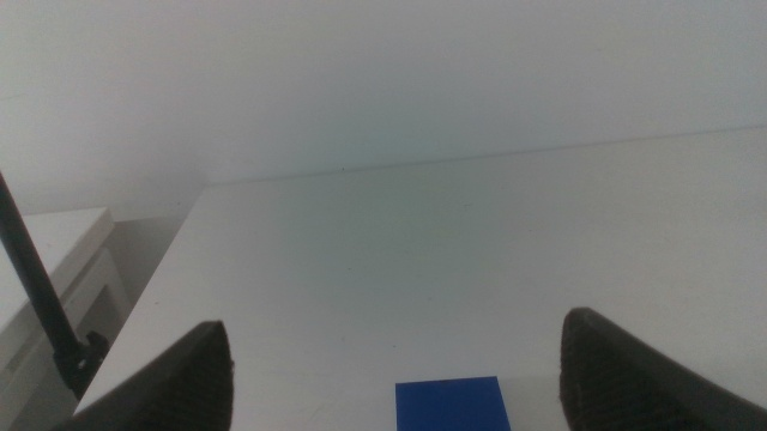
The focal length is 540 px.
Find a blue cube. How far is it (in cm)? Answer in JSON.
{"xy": [452, 402], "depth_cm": 25.7}
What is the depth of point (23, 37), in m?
0.554
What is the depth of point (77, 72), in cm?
57.1
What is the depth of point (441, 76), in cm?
57.5
